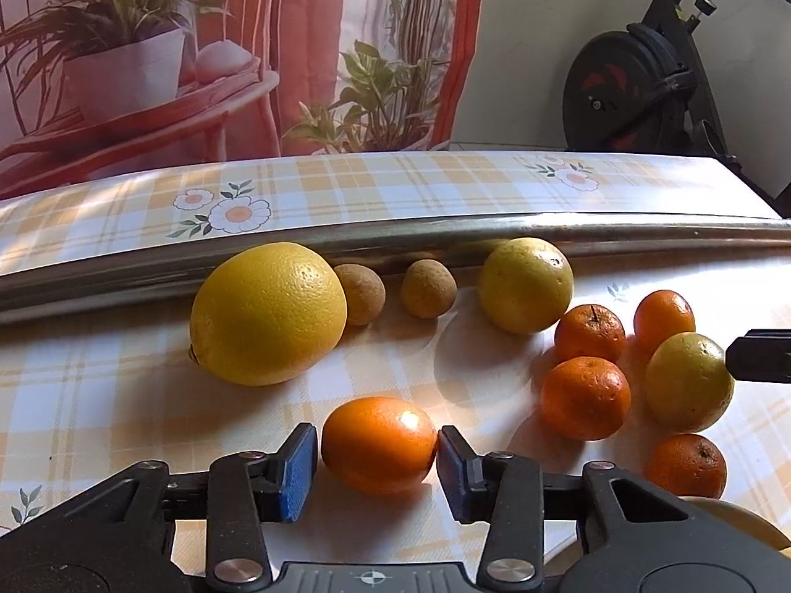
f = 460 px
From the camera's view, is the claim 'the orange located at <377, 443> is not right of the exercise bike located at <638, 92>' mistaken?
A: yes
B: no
B
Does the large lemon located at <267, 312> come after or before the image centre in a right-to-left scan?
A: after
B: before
A
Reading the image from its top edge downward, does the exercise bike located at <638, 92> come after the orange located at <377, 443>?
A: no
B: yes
A
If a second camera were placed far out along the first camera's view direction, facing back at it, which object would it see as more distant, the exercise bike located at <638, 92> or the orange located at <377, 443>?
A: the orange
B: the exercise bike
A
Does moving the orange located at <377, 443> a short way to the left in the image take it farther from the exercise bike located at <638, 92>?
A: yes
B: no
A
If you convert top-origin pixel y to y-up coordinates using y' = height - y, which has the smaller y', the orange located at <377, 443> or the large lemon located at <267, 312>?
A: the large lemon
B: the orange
B
